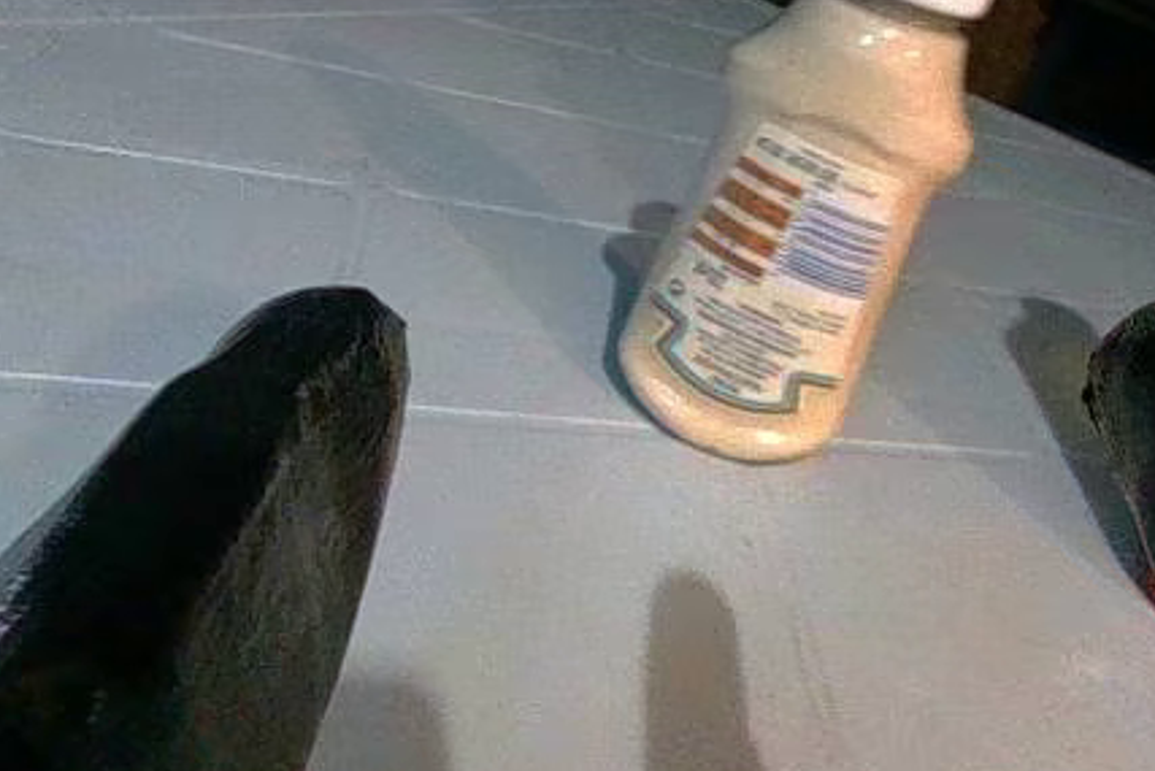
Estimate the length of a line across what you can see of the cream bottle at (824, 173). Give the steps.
Physical size ≈ 4.9 cm
Edges: (723, 126), (921, 219)
Size in the image = √((921 - 723)² + (219 - 126)²) = 219 px
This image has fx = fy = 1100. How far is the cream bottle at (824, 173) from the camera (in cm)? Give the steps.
Distance from the camera = focal length · physical size / size in the image = 1100 · 4.9 / 219 = 24.6 cm
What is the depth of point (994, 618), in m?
0.253
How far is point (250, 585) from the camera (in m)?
0.065
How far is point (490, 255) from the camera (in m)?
0.329
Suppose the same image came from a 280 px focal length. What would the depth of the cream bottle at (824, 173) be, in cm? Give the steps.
Distance from the camera = focal length · physical size / size in the image = 280 · 4.9 / 219 = 6.3 cm
